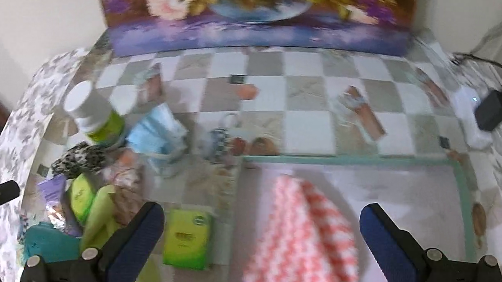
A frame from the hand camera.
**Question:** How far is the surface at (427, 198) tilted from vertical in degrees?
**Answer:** 89 degrees

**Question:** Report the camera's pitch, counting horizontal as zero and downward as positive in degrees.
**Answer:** 60 degrees

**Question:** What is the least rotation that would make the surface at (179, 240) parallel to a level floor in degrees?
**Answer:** 0 degrees

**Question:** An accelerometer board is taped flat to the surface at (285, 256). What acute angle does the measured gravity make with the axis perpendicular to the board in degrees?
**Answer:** 14 degrees

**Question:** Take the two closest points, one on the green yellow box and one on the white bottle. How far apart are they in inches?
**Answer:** 5.5 inches

